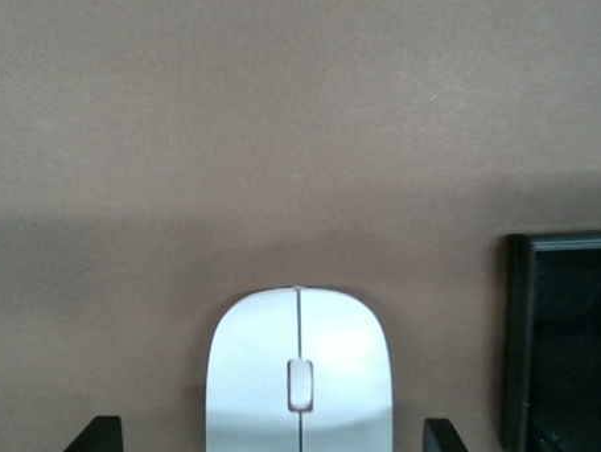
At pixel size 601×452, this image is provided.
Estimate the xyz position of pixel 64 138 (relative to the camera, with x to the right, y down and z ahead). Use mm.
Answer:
(-72, -26, 157)

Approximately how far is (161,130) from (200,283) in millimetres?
49

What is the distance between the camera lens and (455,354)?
0.169 metres

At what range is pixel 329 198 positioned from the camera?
0.533 feet

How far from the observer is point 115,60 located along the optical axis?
155mm

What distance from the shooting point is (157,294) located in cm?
16.3

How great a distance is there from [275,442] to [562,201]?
0.119 meters

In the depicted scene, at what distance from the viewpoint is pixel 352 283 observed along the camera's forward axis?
0.165m

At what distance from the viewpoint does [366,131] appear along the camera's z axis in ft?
0.528

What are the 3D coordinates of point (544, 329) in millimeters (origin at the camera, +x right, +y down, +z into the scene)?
(76, 32, 156)

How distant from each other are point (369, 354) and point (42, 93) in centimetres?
12.5

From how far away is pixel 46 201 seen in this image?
6.24 inches

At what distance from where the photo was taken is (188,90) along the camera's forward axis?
157 mm

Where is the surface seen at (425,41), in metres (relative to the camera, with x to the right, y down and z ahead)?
(0.038, -0.056, 0.159)

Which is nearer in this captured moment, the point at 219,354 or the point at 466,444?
the point at 219,354

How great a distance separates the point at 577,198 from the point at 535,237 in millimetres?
23

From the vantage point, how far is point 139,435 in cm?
16.8

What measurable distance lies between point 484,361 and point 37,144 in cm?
15.9

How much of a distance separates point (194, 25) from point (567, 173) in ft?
0.411
